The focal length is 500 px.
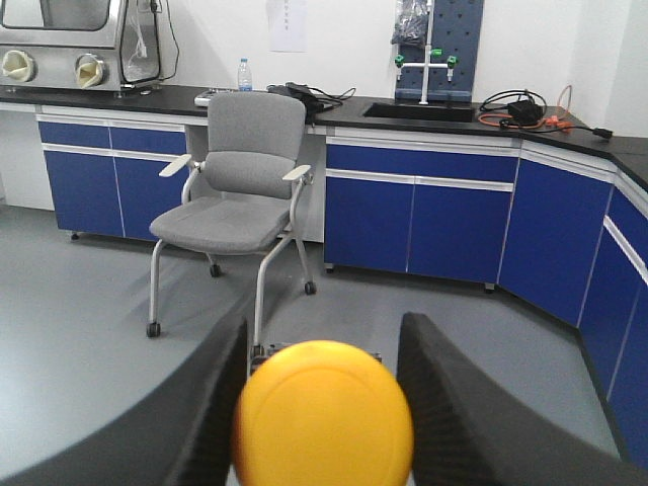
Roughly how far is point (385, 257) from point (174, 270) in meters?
1.004

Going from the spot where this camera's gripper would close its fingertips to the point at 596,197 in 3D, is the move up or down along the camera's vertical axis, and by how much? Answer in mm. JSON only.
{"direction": "up", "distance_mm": 129}

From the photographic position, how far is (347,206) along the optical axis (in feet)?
7.352

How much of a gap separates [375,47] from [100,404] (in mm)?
2056

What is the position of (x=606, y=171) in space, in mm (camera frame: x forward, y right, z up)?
(1716, 962, 186)

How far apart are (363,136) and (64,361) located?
141.4 centimetres

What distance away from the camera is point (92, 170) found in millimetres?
2464

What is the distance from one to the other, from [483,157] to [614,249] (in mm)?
601

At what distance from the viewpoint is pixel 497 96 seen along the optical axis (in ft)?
8.402

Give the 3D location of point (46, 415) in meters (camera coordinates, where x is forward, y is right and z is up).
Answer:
(1.532, -0.843, -0.576)

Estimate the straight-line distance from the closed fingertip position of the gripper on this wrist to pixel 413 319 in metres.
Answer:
0.025

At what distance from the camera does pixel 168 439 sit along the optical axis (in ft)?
0.229

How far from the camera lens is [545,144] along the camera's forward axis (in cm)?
189.1

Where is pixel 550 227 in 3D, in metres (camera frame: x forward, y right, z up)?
(1.943, 0.874, -0.004)

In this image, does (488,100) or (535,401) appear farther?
(488,100)

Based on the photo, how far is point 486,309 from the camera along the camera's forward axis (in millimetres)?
2149

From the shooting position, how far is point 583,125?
211.9 cm

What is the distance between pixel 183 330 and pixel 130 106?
1054mm

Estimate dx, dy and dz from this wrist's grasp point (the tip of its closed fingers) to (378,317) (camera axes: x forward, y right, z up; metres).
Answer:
(1.915, 0.221, -0.341)

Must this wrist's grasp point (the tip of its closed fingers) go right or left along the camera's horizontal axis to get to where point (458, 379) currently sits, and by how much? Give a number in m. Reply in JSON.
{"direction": "right", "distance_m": 0.023}

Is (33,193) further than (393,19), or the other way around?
(33,193)

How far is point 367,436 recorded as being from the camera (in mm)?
70

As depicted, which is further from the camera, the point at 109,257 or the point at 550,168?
the point at 109,257

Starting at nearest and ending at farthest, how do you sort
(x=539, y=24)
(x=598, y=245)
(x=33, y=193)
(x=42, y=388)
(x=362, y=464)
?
(x=362, y=464) < (x=42, y=388) < (x=598, y=245) < (x=539, y=24) < (x=33, y=193)

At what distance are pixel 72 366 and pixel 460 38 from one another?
2206 mm

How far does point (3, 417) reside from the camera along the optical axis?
1.525m

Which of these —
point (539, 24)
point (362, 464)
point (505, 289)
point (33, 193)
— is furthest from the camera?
point (33, 193)
